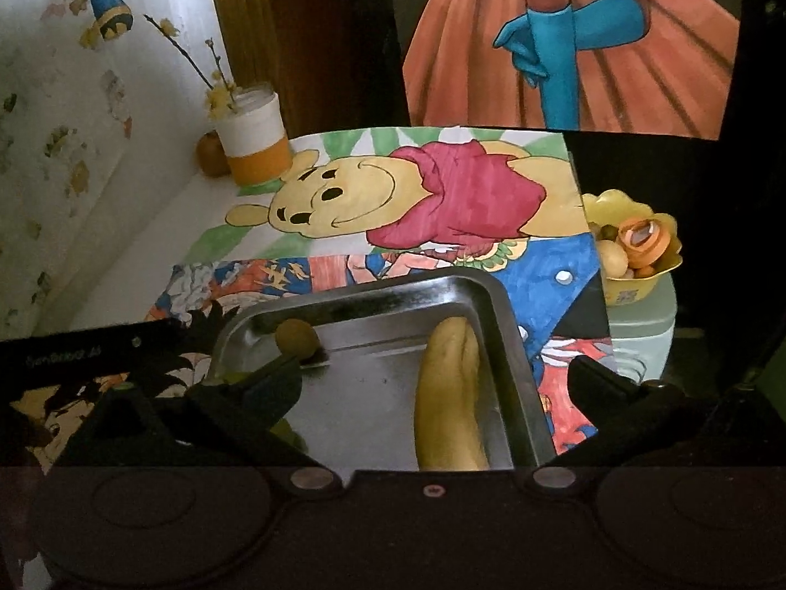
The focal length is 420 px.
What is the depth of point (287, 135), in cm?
49.6
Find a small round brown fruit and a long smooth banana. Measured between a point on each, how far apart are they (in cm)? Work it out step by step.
Small round brown fruit: at (295, 338), depth ~ 24.6 cm
Long smooth banana: at (449, 398), depth ~ 18.7 cm
Difference across the image ~ 9.5 cm
Depth difference = 24.6 - 18.7 = 5.9 cm
Distance = sqrt(difference across the image**2 + depth difference**2) = sqrt(9.5**2 + 5.9**2) = 11.2 cm
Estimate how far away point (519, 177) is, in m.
0.396
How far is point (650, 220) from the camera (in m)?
0.546
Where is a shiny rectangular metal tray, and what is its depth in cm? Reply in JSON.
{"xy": [502, 321], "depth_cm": 23.8}
